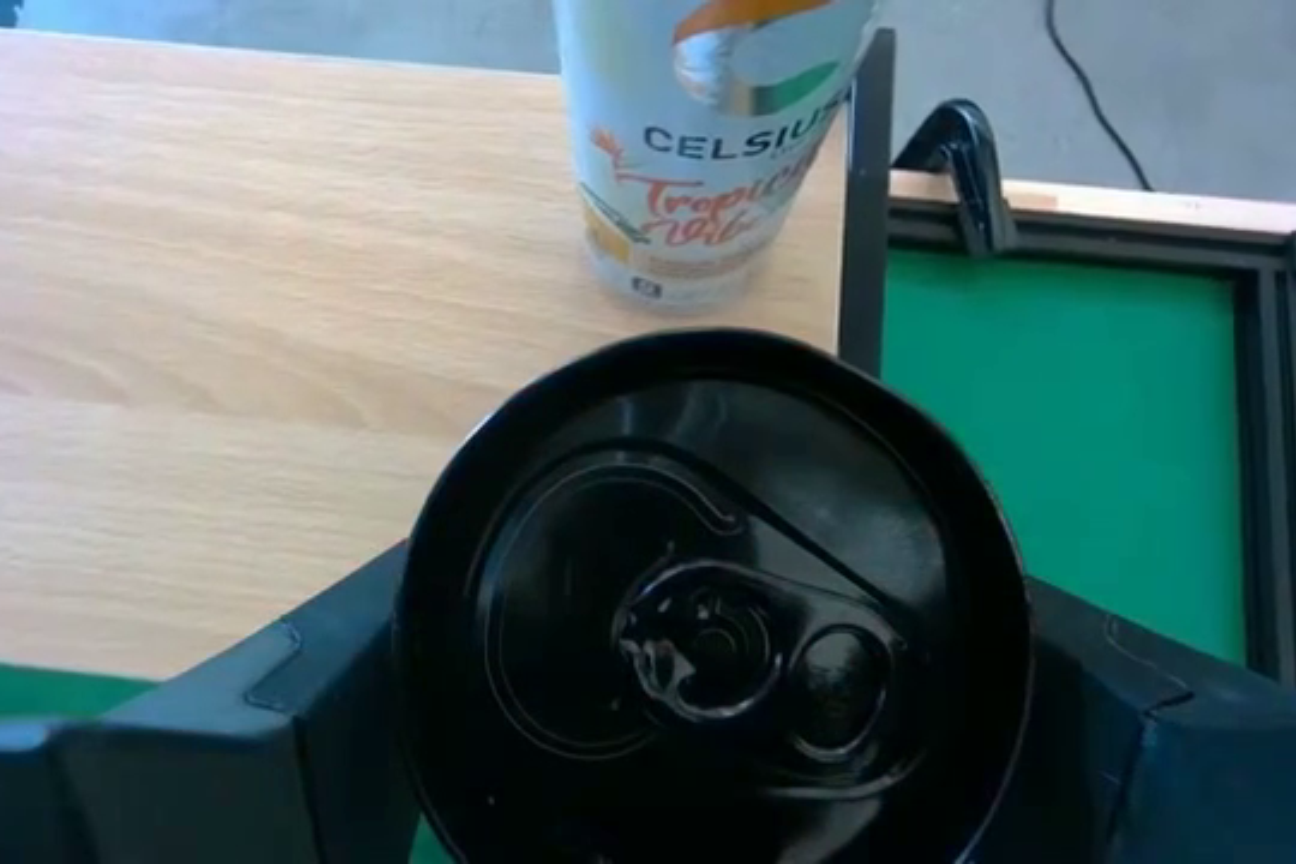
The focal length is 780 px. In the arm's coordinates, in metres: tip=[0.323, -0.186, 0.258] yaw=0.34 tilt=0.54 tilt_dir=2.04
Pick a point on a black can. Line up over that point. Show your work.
Black can: at (714, 634)
Going straight down, the gripper lands at: (692, 565)
Offset right in the picture ≈ 0.002 m
Offset up in the picture ≈ -0.007 m
Picture right, in the arm's axes = (cos(yaw), sin(yaw)) = (cos(0.34), sin(0.34)) = (0.943, 0.333)
Picture up, in the arm's axes = (-sin(yaw), cos(yaw)) = (-0.333, 0.943)
Move = offset right * picture right + offset up * picture up = 0.002 * (0.943, 0.333) + (-0.007) * (-0.333, 0.943) = (0.004, -0.006) m
Target = tip + move = (0.323, -0.186) + (0.004, -0.006) = (0.327, -0.192) m
Distance to move = sqrt(0.004^2 + (-0.006)^2) = 0.007 m
Already lined up (within 0.02 m)? 0.007 < 0.02, so yes
